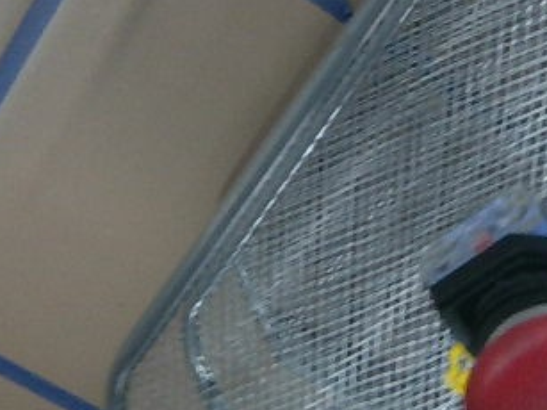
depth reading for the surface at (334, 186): 362 mm.
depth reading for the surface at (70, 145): 384 mm.
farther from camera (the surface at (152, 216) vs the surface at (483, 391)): The surface at (152, 216).
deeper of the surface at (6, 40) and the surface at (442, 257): The surface at (6, 40).
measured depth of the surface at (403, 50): 340 mm.
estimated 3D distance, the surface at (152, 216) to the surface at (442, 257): 208 mm.
